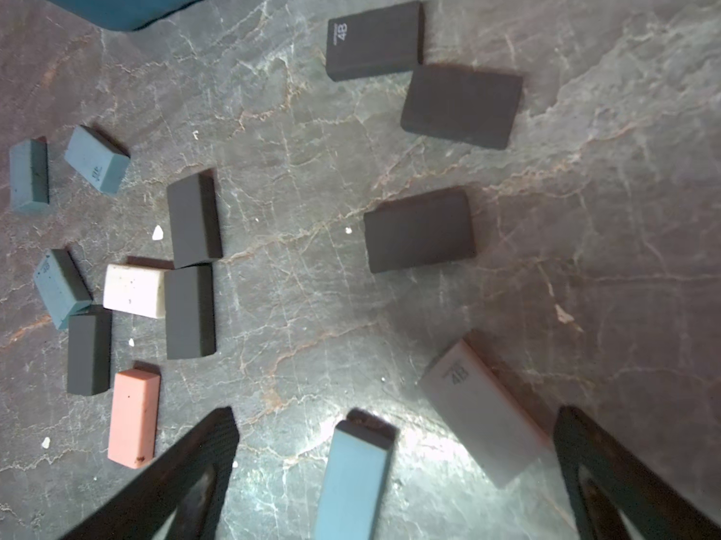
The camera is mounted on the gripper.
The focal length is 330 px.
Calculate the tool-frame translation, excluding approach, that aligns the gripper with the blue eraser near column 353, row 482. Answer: 1.8 cm to the left / 5.4 cm down
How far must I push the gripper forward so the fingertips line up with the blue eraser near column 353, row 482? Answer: 1.6 cm
